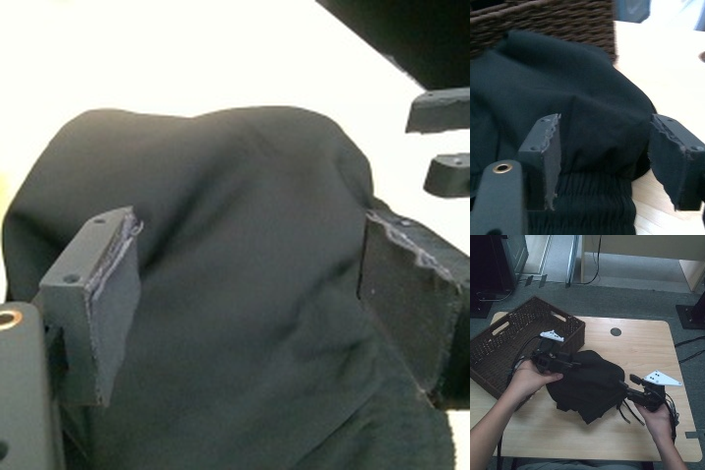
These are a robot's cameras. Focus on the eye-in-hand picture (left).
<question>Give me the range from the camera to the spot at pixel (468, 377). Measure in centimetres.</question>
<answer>~7.8 centimetres</answer>
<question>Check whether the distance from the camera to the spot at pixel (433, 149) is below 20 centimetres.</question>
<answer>no</answer>
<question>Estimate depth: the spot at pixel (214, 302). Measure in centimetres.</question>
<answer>~26.5 centimetres</answer>
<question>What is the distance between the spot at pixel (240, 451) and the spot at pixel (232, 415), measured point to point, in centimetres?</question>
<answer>~2.0 centimetres</answer>
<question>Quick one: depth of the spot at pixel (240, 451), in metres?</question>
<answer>~0.252 metres</answer>
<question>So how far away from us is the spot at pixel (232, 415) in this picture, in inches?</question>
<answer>~10.1 inches</answer>
